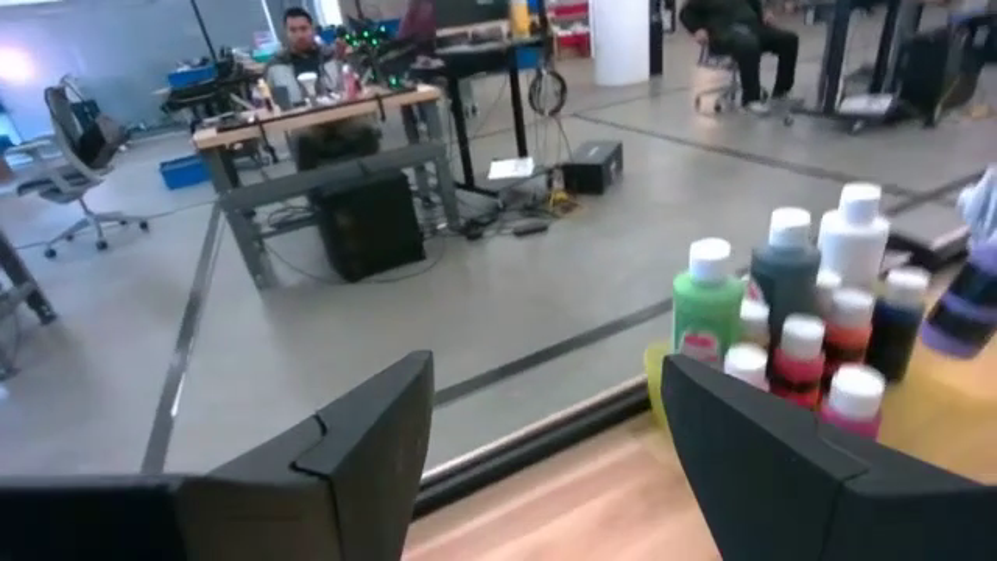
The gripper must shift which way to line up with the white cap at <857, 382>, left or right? right
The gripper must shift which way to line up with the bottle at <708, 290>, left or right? right
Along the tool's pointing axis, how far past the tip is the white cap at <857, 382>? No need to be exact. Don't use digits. one hundred eighty-one millimetres
